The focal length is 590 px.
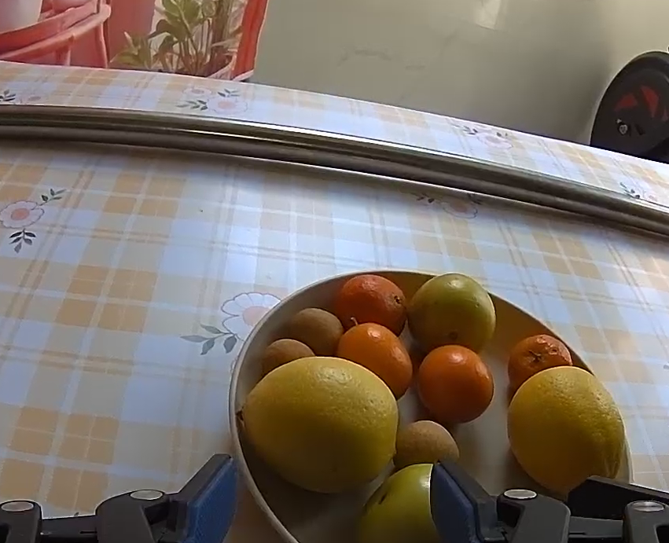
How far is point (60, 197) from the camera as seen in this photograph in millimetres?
366

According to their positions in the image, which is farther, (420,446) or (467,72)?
(467,72)

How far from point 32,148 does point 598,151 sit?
1.985ft

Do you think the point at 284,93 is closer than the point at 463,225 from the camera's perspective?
No

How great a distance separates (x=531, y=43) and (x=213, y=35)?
2.893 ft

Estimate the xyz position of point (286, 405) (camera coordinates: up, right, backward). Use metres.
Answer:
(-0.049, -0.018, -0.214)

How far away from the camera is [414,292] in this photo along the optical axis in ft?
1.07

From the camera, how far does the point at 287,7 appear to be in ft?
4.51

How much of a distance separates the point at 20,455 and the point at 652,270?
1.560 ft

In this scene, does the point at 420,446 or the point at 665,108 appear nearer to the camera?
the point at 420,446

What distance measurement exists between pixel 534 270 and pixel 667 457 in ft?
0.54

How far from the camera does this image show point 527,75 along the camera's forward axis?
155.0cm

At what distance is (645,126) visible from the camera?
1.27 meters

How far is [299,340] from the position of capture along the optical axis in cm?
27.9

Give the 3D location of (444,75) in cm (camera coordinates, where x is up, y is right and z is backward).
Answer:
(54.3, 29.9, -153.7)

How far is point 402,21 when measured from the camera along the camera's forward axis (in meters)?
1.44

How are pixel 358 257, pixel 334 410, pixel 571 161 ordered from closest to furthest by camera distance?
pixel 334 410
pixel 358 257
pixel 571 161

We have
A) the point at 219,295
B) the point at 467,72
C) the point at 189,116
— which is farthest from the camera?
the point at 467,72

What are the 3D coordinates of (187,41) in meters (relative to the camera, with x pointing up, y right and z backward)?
(0.454, -0.283, -1.066)

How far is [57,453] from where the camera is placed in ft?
0.75

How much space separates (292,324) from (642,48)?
1.69 meters

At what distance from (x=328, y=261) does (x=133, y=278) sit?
0.395 feet

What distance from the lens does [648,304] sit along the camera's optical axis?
411 millimetres
